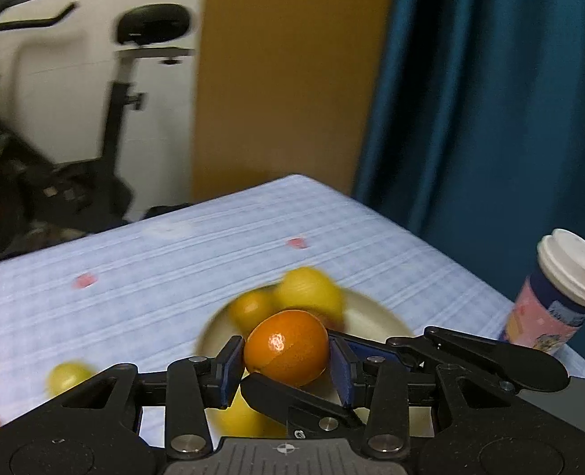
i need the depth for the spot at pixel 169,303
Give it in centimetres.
30.3 cm, roughly.

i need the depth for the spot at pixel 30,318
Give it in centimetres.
25.4 cm, roughly.

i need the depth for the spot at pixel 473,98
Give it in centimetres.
42.0 cm, roughly.

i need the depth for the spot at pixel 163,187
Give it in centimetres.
116.8 cm, roughly.

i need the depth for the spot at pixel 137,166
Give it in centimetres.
109.6 cm, roughly.

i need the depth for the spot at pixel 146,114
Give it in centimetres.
101.9 cm, roughly.

